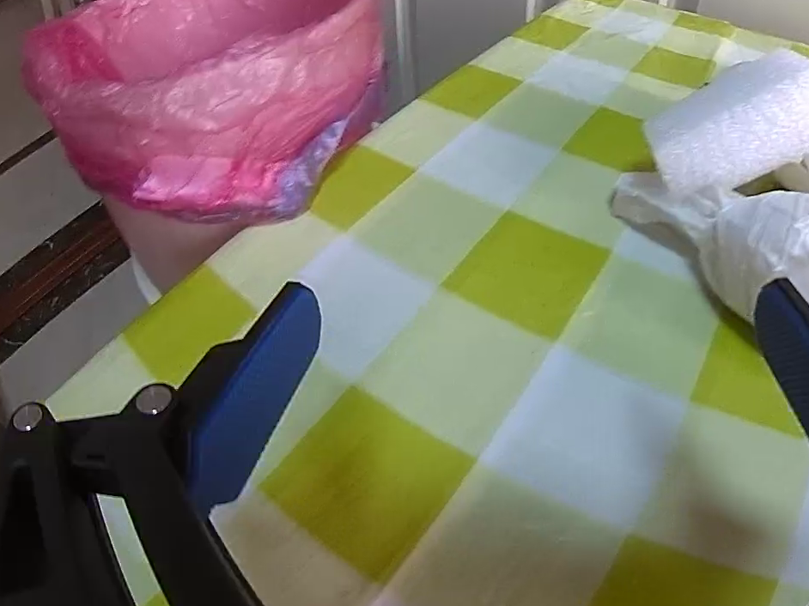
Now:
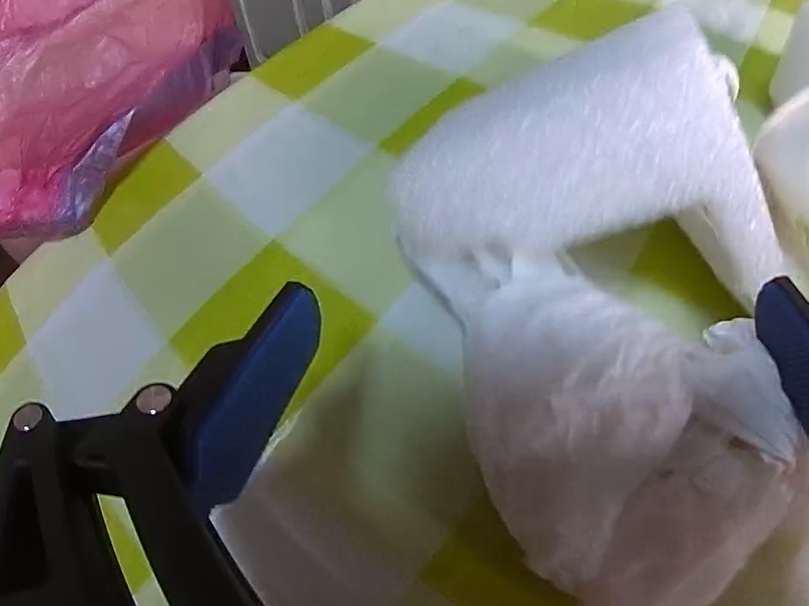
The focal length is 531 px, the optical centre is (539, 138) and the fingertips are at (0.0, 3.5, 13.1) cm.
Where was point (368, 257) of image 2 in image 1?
[587, 215]
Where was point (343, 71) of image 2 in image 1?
[506, 99]
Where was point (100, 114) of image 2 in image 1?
[312, 118]
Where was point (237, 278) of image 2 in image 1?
[489, 235]
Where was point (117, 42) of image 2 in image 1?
[340, 57]
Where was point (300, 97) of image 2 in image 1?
[479, 116]
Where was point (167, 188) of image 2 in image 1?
[387, 180]
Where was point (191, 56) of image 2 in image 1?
[378, 79]
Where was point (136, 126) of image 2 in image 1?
[345, 131]
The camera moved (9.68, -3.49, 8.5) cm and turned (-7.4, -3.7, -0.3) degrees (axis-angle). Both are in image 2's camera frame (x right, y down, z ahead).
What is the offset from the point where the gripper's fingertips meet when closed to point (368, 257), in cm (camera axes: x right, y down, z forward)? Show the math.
In image 1: (587, 215)
Lens distortion: small
Without the rotation = (587, 215) rotated by (7.4, 3.7, 0.3) degrees = (621, 147)
Disparity in x = 621 - 368 = 253 px
Pixels from centre = 621 - 539 = 82 px
Depth = (focal length * move right - pixels from centre * move ahead) / disparity = (531 * 9.68 - 82 * 8.5) / 253 = (5140.08 - 697) / 253 = 4443.08 / 253 = 17.6 cm
Right of the camera: about -6.0 cm
Down from the camera: about 4.1 cm
Offset = (right, down, depth) - fingertips = (-6.0, 4.1, 17.6) - (0.0, 3.5, 13.1) = (-6.0, 0.6, 4.5) cm
If I closed now, would that point be between the fingertips? no
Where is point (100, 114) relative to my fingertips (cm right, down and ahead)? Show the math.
In image 1: (312, 118)
Lens distortion: too large to triangulate
Depth by eye: about 17.1 cm
Right of the camera: about -19.0 cm
Down from the camera: about -1.0 cm
Offset = (right, down, depth) - fingertips = (-19.0, -1.0, 17.1) - (0.0, 3.5, 13.1) = (-19.0, -4.5, 4.0) cm
If I closed now, would that point be between the fingertips? no
